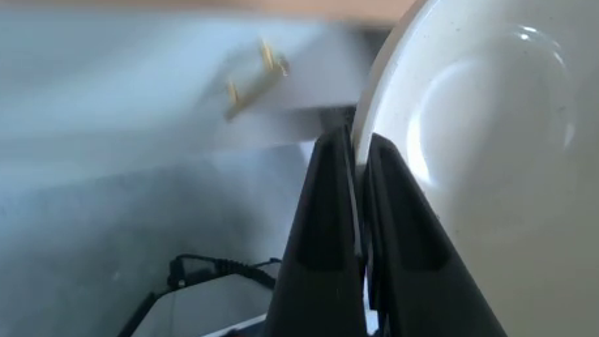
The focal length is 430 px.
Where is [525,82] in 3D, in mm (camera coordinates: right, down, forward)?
(94, -35, 170)

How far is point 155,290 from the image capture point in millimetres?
908

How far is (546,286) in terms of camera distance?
6.83 inches

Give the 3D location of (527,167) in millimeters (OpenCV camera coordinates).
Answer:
(101, 0, 182)

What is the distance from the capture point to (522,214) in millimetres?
184

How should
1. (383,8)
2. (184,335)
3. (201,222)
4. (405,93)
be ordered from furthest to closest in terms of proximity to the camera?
(201,222) > (184,335) > (383,8) > (405,93)

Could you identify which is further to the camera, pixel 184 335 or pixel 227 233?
pixel 227 233

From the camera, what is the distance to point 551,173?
18.2 centimetres

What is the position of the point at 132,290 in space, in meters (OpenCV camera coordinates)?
(-0.338, 0.248, 0.887)

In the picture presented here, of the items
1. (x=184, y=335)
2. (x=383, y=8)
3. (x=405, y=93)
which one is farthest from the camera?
(x=184, y=335)

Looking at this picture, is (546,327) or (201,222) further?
(201,222)

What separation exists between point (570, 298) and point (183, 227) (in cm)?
86.6

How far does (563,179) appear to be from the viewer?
0.18 m

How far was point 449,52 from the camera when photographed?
15.8cm

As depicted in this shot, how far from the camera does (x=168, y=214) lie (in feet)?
3.08

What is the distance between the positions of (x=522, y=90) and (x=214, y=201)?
0.88m

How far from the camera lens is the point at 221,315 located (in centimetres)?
72.7

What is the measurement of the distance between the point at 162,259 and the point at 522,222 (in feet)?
2.79

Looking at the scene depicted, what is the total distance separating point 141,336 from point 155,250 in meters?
0.27

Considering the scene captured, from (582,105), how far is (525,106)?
26mm

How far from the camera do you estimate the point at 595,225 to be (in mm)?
178

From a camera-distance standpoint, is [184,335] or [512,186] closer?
[512,186]

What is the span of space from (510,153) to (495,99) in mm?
26
